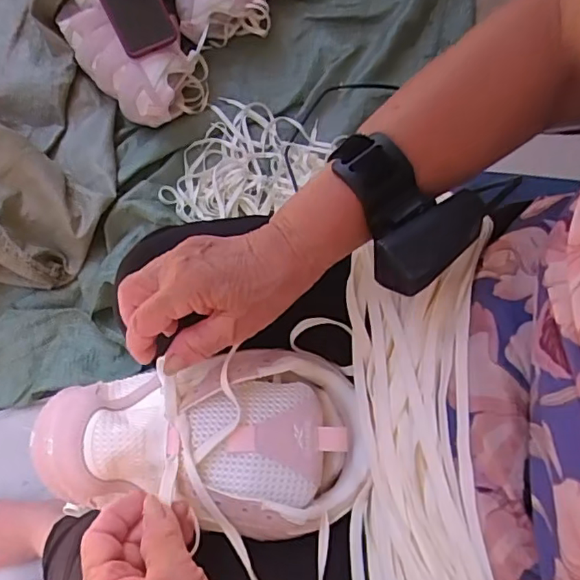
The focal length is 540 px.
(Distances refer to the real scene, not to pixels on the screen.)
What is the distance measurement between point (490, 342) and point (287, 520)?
0.161m

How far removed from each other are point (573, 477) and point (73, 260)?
2.235ft

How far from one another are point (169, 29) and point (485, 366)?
736 millimetres

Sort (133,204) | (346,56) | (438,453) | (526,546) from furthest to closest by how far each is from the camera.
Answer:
(346,56), (133,204), (438,453), (526,546)

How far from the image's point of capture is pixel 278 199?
2.584ft

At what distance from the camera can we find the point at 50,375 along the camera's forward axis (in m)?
0.732

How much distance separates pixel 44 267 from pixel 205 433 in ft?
1.591

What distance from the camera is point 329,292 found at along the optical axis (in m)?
0.389

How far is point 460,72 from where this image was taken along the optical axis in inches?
12.38

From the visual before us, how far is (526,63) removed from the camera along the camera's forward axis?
30.1 centimetres

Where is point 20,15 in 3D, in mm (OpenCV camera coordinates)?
(-439, -449, 813)

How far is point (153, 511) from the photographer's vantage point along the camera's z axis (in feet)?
1.009

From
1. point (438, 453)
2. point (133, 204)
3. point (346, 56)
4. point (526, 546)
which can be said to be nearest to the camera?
point (526, 546)

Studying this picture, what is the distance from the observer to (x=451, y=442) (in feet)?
1.103

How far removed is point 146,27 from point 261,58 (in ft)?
0.684

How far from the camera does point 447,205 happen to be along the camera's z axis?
0.327 meters

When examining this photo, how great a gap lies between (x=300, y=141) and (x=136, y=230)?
0.969 feet

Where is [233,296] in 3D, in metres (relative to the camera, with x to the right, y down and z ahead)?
(-0.033, 0.003, 0.308)

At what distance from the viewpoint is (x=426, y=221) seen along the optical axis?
320 millimetres

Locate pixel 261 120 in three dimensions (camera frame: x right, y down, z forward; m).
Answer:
(-0.050, -0.285, 0.890)

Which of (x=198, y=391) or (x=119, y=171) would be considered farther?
(x=119, y=171)

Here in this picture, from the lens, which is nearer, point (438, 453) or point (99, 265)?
point (438, 453)

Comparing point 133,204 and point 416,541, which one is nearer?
point 416,541
